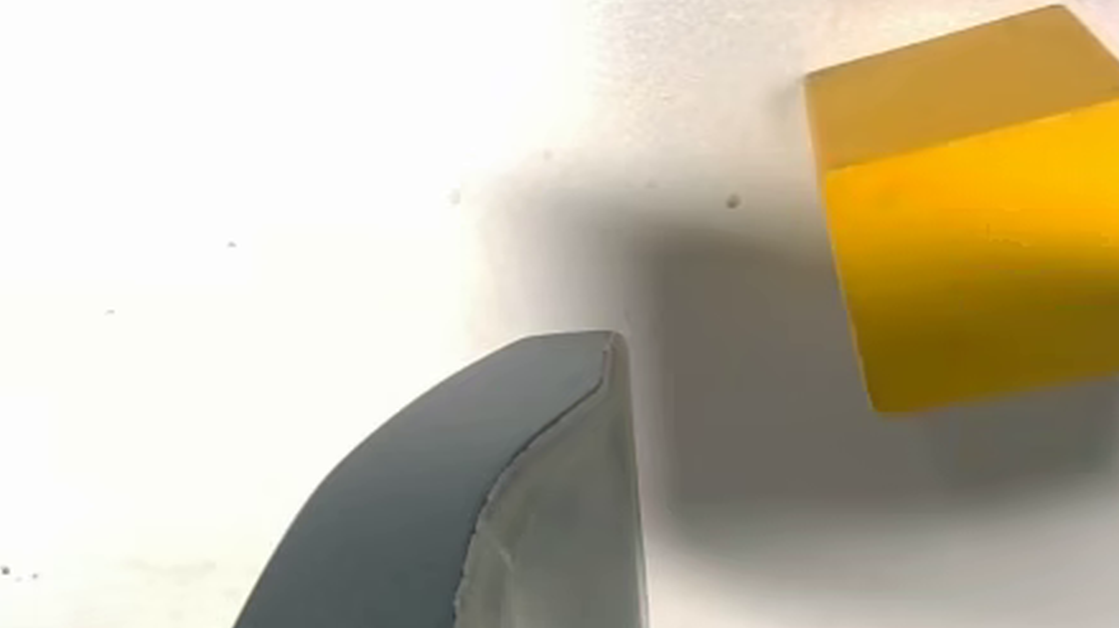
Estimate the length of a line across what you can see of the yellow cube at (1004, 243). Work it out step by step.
Physical size ≈ 5.4 cm
Opposite edges: (963, 32), (1033, 384)
Size in the image = √((1033 − 963)² + (384 − 32)²) = 359 px
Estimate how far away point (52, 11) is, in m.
0.164
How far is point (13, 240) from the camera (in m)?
0.192
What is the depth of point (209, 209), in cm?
18.3
